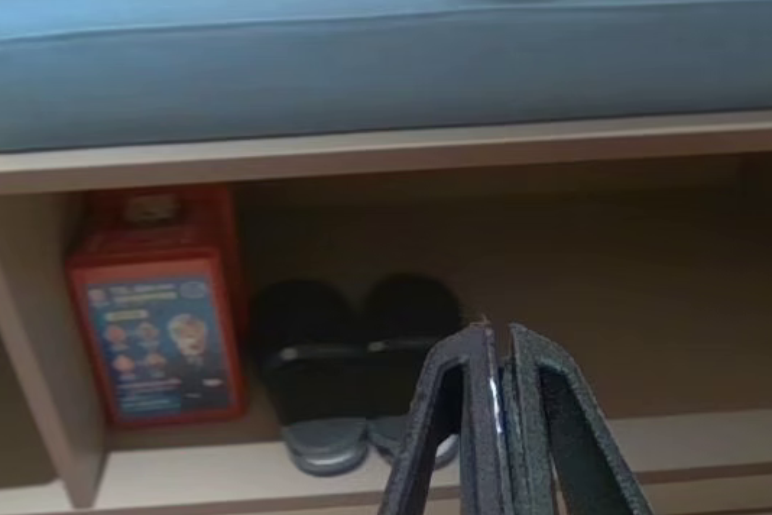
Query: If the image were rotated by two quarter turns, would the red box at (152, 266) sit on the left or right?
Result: right
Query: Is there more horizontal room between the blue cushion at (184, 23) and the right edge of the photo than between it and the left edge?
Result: yes
